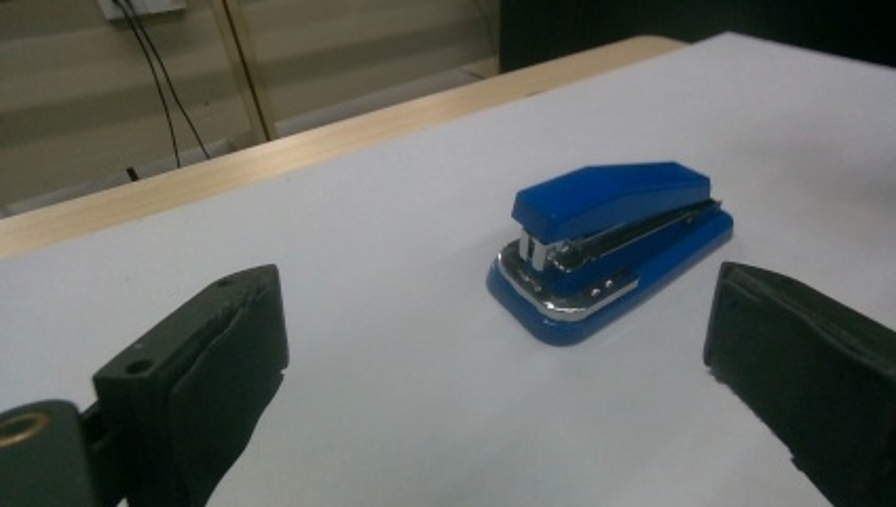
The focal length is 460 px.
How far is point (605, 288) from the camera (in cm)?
20.1
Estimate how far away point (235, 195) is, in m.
0.30
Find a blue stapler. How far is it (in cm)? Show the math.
Position in the image: (624, 222)
Edges: (502, 299), (689, 172)
Span in pixels = √((689 − 502)² + (299 − 172)²) = 226 px
Actual span ≈ 11.2 cm
Distance from the camera = focal length × actual span / span in pixels = 460 × 11.2 / 226 = 22.8 cm
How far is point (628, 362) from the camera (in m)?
0.19
